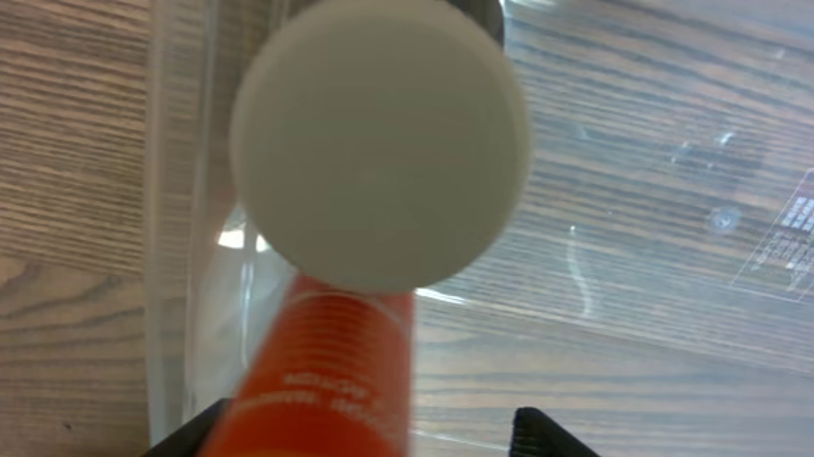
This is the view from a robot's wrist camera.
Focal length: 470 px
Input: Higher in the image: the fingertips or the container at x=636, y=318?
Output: the container at x=636, y=318
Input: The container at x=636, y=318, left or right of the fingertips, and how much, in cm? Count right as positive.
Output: +10.6
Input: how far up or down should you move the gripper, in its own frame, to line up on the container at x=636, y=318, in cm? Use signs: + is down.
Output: +3.2
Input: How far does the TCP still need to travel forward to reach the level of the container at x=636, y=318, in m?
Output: 0.089
